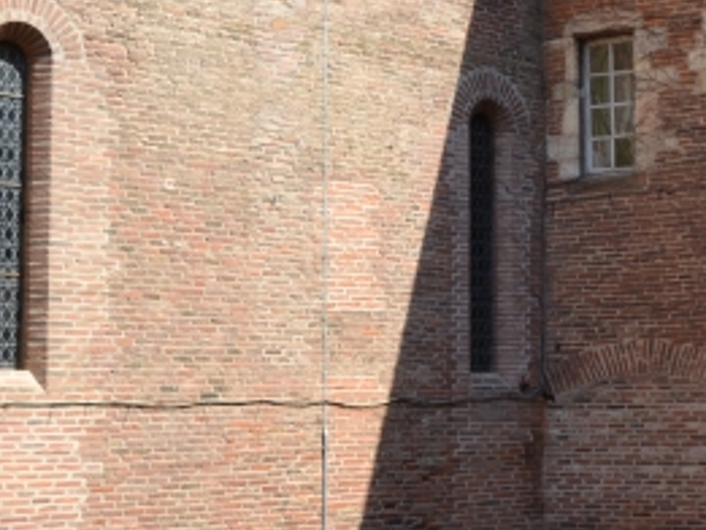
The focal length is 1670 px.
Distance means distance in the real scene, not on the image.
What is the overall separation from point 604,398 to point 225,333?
178 inches

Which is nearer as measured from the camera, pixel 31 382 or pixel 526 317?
pixel 31 382

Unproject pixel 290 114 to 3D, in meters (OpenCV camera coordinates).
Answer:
(-0.55, -1.34, 14.92)

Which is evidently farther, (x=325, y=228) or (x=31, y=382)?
(x=325, y=228)

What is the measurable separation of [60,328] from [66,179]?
3.84ft

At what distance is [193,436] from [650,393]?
500cm

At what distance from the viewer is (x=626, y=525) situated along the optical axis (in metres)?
16.6

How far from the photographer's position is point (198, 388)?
14.0 metres

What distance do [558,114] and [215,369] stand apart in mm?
5235

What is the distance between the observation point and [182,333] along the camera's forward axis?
1393 centimetres

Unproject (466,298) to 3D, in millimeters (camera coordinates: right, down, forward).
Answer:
(1125, 334, 16516)

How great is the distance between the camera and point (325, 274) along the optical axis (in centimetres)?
1518

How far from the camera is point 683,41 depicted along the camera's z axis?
16601mm

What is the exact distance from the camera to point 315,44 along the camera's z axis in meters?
15.2

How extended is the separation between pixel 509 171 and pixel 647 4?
220 centimetres

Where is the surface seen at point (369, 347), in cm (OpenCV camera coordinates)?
(15, 76, 1555)

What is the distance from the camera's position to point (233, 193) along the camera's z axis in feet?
47.2

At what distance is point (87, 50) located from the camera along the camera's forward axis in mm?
13348

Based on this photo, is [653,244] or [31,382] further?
[653,244]

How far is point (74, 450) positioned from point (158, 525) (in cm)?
106

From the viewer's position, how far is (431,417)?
16.1 meters
